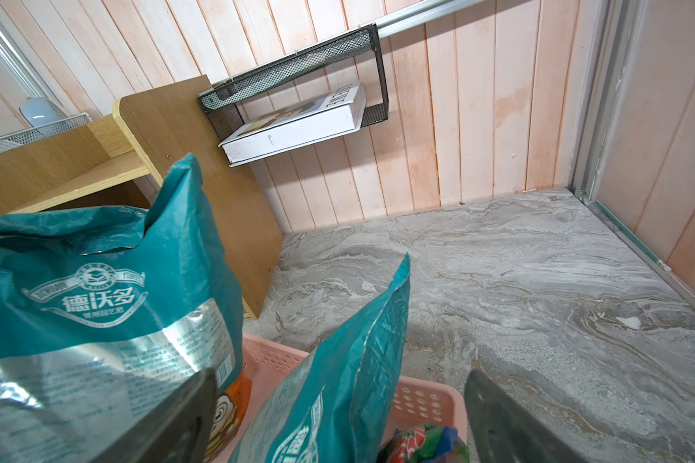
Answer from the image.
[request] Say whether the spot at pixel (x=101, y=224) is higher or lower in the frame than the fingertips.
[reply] Higher.
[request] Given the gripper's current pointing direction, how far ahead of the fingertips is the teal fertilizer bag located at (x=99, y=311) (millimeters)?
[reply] 75
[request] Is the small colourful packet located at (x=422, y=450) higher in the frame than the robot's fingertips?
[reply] No.
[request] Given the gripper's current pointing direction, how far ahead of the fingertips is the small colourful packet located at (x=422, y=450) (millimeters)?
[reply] 30
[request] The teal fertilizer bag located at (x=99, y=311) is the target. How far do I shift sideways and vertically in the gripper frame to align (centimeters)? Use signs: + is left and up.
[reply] 16.5, -3.7
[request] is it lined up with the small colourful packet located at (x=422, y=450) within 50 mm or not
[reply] No.
